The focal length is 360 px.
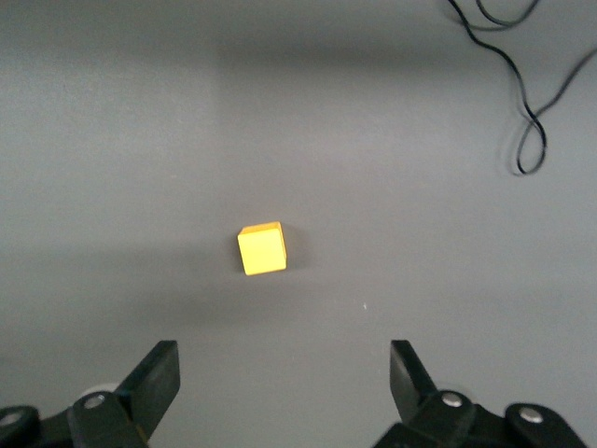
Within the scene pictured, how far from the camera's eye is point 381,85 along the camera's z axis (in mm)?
455

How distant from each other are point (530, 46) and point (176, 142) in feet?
1.523

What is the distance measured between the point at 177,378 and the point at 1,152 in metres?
0.471

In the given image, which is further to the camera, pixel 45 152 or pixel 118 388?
pixel 45 152

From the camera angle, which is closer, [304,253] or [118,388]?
[118,388]

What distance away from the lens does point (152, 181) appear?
0.466m

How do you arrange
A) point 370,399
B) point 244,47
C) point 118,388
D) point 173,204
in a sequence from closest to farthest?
point 118,388 < point 244,47 < point 173,204 < point 370,399

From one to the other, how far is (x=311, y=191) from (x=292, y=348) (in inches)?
8.83

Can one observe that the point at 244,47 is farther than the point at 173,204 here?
No

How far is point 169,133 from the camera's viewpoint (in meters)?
0.456

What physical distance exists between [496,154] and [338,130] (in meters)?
0.213

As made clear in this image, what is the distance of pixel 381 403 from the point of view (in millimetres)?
535

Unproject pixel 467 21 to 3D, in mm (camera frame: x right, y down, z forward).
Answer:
(207, -253, 445)

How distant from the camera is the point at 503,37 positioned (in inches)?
17.70

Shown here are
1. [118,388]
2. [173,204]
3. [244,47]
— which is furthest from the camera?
[173,204]

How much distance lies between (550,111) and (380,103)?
0.740ft

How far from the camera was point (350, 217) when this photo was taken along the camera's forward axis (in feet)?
1.584

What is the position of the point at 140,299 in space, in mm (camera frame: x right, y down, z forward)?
(-221, 101, 493)

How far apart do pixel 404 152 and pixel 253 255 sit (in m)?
0.235

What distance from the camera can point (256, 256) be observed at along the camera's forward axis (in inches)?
17.21

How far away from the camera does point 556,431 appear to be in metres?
0.090

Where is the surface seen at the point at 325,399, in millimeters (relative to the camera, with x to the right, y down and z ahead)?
(35, 256, 530)

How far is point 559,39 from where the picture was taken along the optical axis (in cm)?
45.2
